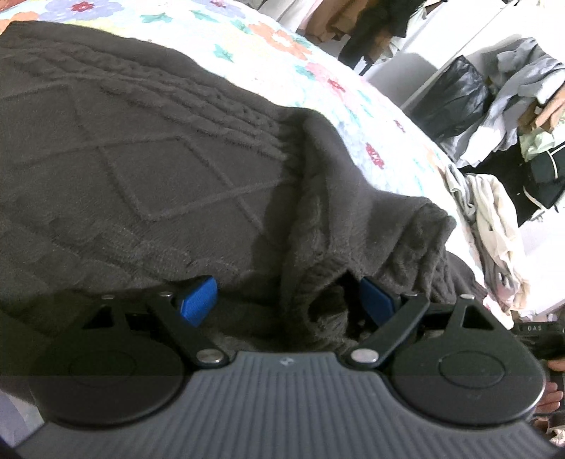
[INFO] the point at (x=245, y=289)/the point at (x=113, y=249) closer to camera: the point at (x=113, y=249)
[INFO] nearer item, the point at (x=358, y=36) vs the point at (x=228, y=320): the point at (x=228, y=320)
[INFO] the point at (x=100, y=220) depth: 12.0 cm
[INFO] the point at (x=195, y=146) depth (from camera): 18.6 cm
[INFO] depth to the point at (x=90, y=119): 14.2 cm
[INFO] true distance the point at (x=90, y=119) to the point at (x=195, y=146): 8.8 cm
